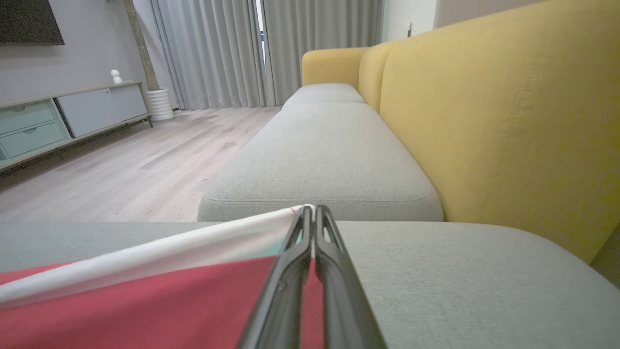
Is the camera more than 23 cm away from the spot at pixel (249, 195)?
yes
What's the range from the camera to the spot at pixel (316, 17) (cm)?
~299.3 cm
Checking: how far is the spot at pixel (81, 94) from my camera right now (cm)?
~188.3 cm
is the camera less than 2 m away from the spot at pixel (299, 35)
no
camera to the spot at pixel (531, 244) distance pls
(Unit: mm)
~321 mm
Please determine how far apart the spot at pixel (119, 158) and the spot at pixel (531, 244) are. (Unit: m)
~2.408 m
